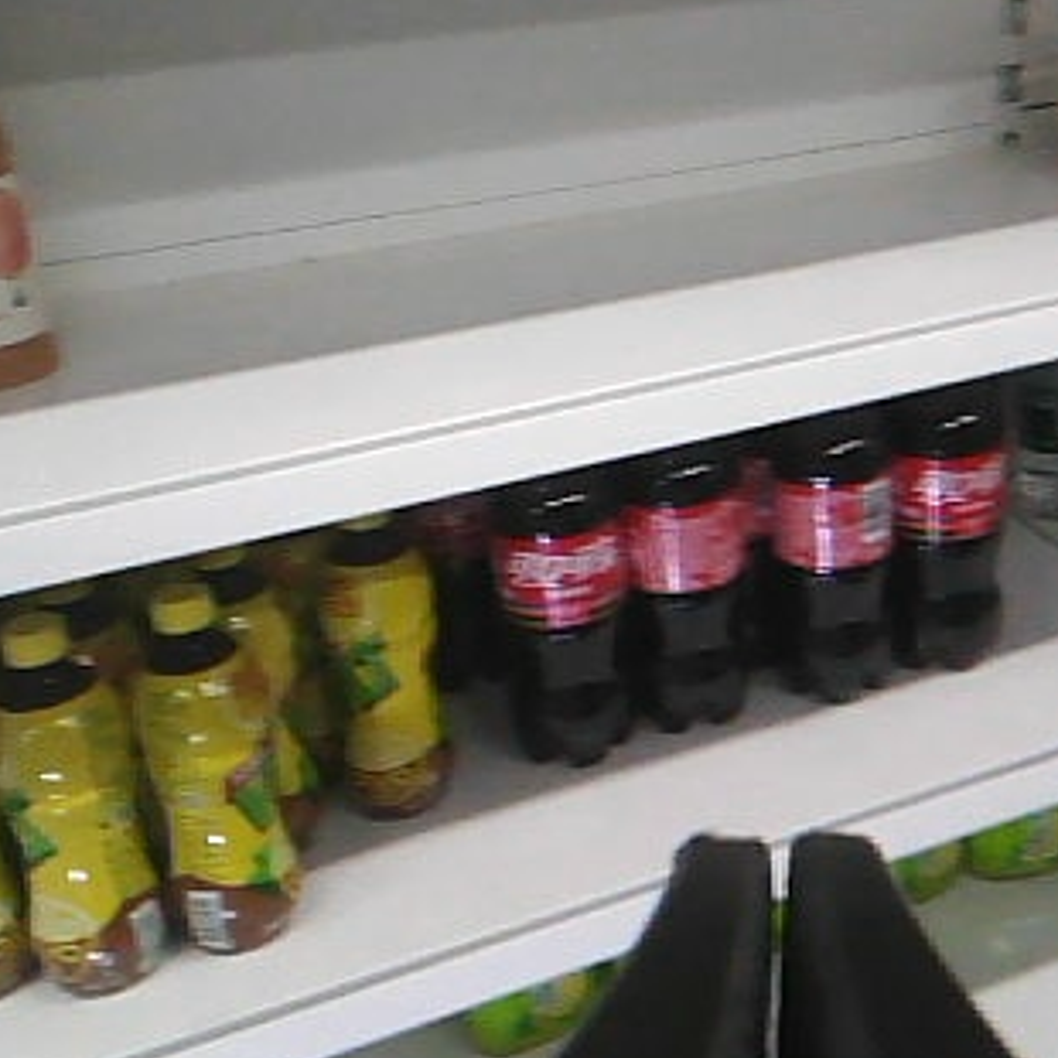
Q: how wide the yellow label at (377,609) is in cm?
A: 5.2 cm
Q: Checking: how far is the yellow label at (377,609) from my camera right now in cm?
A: 94.5 cm
